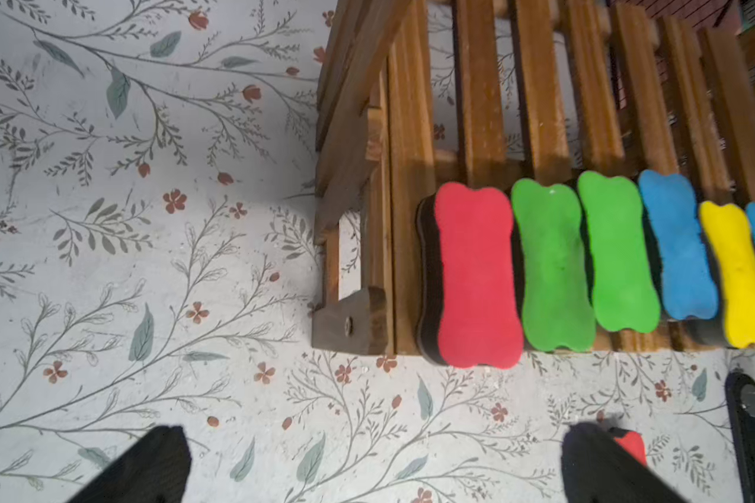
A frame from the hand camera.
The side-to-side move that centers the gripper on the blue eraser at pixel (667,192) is 152 mm to the right.
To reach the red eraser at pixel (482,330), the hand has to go right.
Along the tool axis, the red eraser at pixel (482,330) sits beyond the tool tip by 57 mm.
